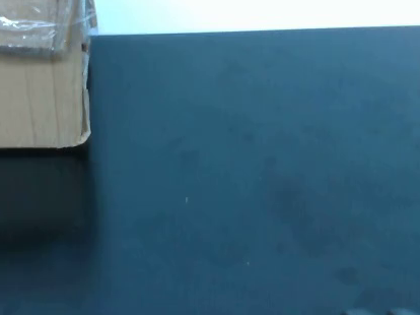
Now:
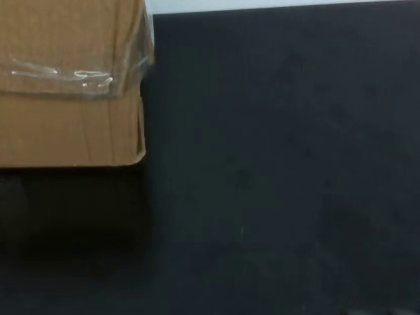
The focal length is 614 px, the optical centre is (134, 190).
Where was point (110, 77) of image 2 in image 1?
[53, 29]
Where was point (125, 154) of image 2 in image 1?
[70, 132]
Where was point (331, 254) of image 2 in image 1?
[276, 221]
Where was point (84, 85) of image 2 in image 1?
[28, 38]
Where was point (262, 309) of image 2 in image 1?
[208, 267]
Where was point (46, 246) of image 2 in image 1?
out of view
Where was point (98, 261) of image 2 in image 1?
[40, 227]
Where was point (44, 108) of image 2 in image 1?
out of view
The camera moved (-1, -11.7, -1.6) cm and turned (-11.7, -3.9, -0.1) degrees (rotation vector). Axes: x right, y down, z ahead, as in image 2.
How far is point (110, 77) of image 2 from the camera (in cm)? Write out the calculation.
Match in image 1: (53, 29)
Lens distortion: small
With the camera's turn undone = (53, 29) rotated by (11.7, 3.9, 0.1) degrees = (91, -113)
Disparity in y = -113 - 77 = -190 px
Pixels from centre = -113 - 190 = -303 px
Depth = (focal length × move down - pixels from centre × move ahead) / disparity = (614 × (-11.7) - (-303) × (-1.6)) / (-190) = (-7183.8 - 484.8) / (-190) = -7668.6 / (-190) = 40.4 cm
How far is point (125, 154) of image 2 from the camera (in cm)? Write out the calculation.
Match in image 1: (70, 132)
Lens distortion: small
With the camera's turn undone = (70, 132) rotated by (11.7, 3.9, 0.1) degrees = (111, 2)
Disparity in y = 2 - 154 = -152 px
Pixels from centre = 2 - 190 = -188 px
Depth = (focal length × move down - pixels from centre × move ahead) / disparity = (614 × (-11.7) - (-188) × (-1.6)) / (-152) = (-7183.8 - 300.8) / (-152) = -7484.6 / (-152) = 49.2 cm
